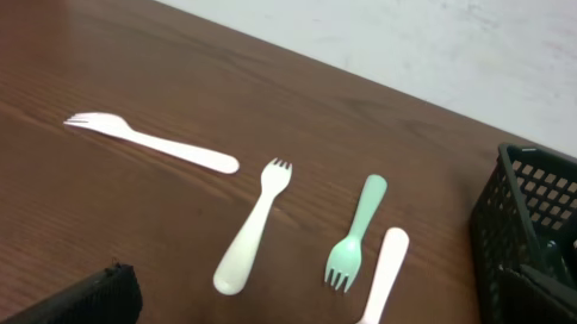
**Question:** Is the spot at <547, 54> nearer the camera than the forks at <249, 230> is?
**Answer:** Nope.

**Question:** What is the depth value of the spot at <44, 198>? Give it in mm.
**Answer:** Somewhere near 295 millimeters.

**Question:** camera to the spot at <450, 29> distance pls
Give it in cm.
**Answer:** About 52.8 centimeters from the camera.

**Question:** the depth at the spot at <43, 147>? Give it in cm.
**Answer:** 33.3 centimeters from the camera.

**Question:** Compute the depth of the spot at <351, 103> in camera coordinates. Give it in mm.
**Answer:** Somewhere near 527 millimeters.

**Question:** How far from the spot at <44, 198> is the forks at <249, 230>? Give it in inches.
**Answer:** Close to 6.0 inches.

